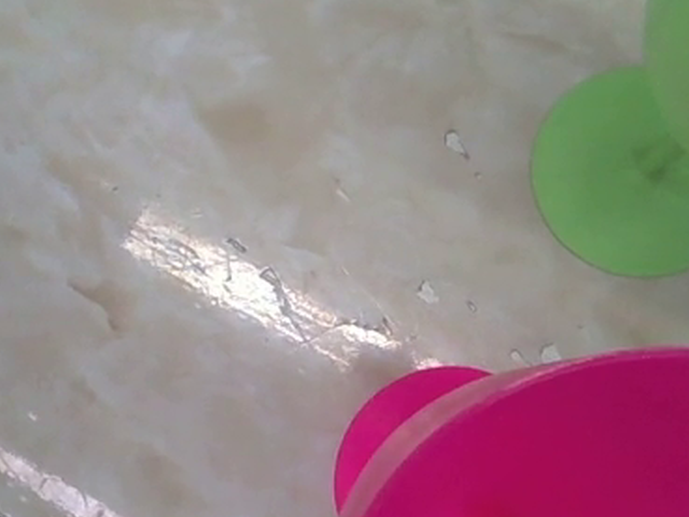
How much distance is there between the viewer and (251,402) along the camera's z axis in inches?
9.97

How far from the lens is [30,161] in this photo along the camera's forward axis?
27.1cm

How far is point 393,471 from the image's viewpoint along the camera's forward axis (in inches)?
3.44

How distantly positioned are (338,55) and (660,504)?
0.204m

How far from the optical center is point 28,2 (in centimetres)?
28.1

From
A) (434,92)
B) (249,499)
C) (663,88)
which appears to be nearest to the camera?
(663,88)

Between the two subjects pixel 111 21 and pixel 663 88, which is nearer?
pixel 663 88

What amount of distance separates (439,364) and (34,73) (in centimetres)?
18.5

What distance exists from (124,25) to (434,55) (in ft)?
0.380

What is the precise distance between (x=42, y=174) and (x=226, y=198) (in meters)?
0.070

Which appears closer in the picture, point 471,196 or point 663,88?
point 663,88

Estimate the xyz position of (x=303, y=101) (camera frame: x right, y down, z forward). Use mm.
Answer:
(-15, -56, 271)

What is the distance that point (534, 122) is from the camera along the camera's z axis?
10.50 inches

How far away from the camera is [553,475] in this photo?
0.110 meters

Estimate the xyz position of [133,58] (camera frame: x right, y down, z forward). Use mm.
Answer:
(-79, -74, 276)

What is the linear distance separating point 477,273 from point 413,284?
0.022m

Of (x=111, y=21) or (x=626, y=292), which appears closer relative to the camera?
(x=626, y=292)

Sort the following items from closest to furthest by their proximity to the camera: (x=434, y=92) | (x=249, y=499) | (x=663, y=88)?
(x=663, y=88)
(x=249, y=499)
(x=434, y=92)

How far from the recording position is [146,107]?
0.894 feet

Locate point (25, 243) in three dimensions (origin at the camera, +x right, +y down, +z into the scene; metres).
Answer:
(-0.117, -0.005, 0.265)

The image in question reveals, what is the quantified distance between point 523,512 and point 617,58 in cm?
20.4

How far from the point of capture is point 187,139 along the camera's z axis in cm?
27.0

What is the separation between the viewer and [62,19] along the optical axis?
279mm
